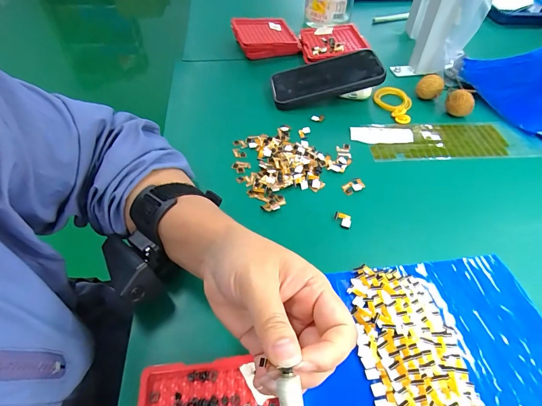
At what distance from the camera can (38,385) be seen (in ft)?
0.685

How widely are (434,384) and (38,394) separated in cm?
27.2

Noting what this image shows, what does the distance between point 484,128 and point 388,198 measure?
19.3 centimetres

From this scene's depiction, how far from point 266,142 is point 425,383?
296mm

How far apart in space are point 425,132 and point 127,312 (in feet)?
1.459

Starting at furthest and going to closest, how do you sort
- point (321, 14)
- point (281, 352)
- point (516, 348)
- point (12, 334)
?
point (321, 14), point (516, 348), point (12, 334), point (281, 352)

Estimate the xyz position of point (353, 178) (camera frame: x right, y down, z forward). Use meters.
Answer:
(0.097, -0.029, 0.375)

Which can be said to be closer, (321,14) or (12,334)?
(12,334)

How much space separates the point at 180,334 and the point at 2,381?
0.109 metres

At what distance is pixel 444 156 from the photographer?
412 millimetres

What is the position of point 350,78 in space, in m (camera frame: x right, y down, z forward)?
(0.110, -0.173, 0.445)

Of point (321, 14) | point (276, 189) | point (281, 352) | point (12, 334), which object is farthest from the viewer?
point (321, 14)

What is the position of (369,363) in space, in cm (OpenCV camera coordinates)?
(7.6, 12.2, 24.4)

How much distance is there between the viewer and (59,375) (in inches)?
8.78

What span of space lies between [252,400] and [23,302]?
0.170 meters

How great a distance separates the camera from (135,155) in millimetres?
277

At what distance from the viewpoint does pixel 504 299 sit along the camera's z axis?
0.282 meters

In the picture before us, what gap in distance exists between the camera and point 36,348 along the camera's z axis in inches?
8.52

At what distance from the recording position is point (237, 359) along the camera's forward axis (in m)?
0.237

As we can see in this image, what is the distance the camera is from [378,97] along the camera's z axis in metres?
0.480

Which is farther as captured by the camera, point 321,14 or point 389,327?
point 321,14

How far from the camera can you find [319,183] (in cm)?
36.3

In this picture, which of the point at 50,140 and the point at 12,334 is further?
the point at 50,140
